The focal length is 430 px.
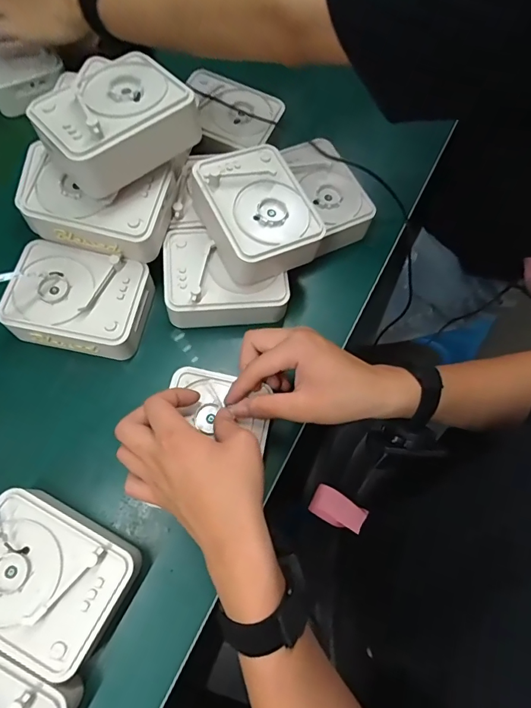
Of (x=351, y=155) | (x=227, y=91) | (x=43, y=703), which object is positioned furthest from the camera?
(x=351, y=155)

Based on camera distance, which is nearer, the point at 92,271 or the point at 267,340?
the point at 267,340

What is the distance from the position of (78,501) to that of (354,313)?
1.251ft

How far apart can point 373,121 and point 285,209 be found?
22.8cm

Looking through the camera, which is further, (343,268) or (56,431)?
(343,268)

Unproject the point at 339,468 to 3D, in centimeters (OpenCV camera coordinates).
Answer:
(10.1, 15.7, 58.2)

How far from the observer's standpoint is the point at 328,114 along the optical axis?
1.826 feet

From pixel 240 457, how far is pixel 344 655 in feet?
0.97

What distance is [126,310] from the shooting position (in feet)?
1.36

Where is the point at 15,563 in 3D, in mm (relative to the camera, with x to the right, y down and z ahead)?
(-195, 163, 331)

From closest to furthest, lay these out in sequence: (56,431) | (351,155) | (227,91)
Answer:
(56,431)
(227,91)
(351,155)

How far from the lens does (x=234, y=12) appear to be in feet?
1.28

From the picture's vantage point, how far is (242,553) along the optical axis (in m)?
0.28

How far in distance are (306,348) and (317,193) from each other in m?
0.22

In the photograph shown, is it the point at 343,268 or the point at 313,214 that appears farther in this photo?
the point at 343,268

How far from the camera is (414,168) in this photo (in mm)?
556

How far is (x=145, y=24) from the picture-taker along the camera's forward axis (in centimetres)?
42.7

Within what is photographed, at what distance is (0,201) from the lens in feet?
1.89

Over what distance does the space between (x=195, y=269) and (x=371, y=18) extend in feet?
0.87

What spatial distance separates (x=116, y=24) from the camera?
44.5 cm

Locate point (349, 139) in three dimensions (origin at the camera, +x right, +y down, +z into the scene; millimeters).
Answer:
(116, -295, 586)

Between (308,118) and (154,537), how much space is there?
542 millimetres

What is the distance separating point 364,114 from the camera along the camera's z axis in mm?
536
